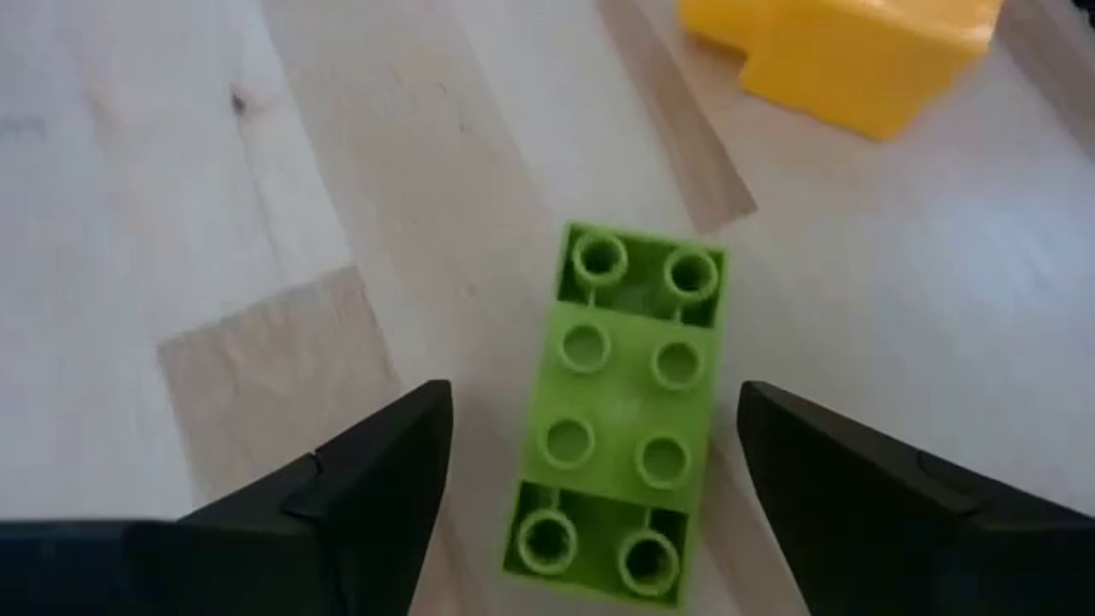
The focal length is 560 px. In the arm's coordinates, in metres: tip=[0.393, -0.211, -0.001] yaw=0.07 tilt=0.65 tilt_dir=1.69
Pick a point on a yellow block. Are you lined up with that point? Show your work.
Yellow block: pixel (852, 59)
Spot straight below the gripper: (602, 409)
Error right in the picture ≈ 0.053 m
Error up in the picture ≈ 0.068 m
Picture right, in the arm's axes = (cos(yaw), sin(yaw)) = (cos(0.07), sin(0.07)) = (0.998, 0.070)
Picture up, in the arm's axes = (-sin(yaw), cos(yaw)) = (-0.070, 0.998)
Move = error right * picture right + error up * picture up = 0.053 * (0.998, 0.070) + 0.068 * (-0.070, 0.998) = (0.048, 0.072) m
Target = tip + move = (0.393, -0.211) + (0.048, 0.072) = (0.441, -0.139) m
Length of the move = sqrt(0.048^2 + 0.072^2) = 0.087 m
Lined up (within 0.02 m)? 0.087 >= 0.02, so no
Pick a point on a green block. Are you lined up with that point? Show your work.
Green block: pixel (606, 512)
Spot straight below the gripper: (602, 409)
Error right in the picture ≈ 0.000 m
Error up in the picture ≈ -0.018 m
Picture right, in the arm's axes = (cos(yaw), sin(yaw)) = (cos(0.07), sin(0.07)) = (0.998, 0.070)
Picture up, in the arm's axes = (-sin(yaw), cos(yaw)) = (-0.070, 0.998)
Move = error right * picture right + error up * picture up = 0.000 * (0.998, 0.070) + (-0.018) * (-0.070, 0.998) = (0.001, -0.018) m
Target = tip + move = (0.393, -0.211) + (0.001, -0.018) = (0.394, -0.229) m
Length of the move = sqrt(0.001^2 + (-0.018)^2) = 0.018 m
Lined up (within 0.02 m)? 0.018 < 0.02, so yes
